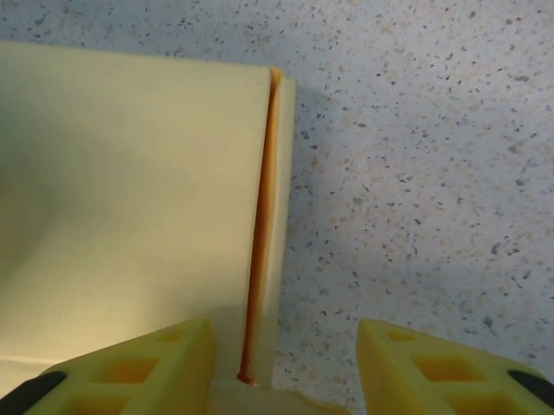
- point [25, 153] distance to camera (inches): 4.2
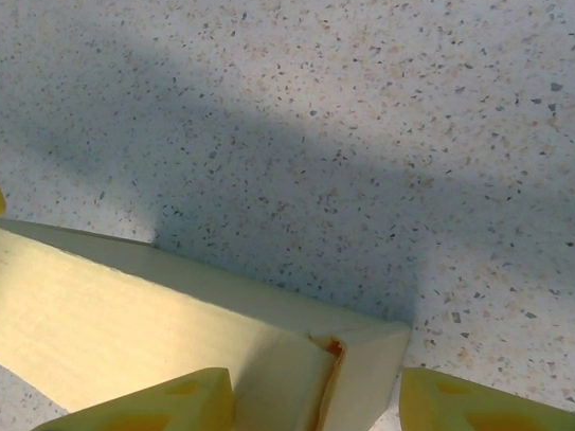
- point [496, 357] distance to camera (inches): 6.4
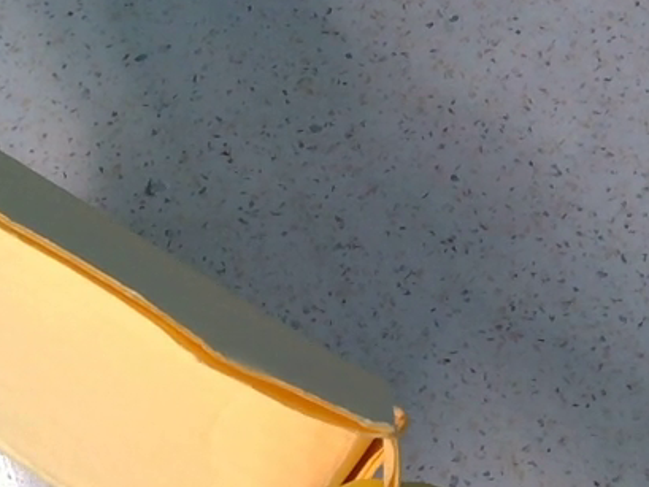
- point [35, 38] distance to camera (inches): 11.6
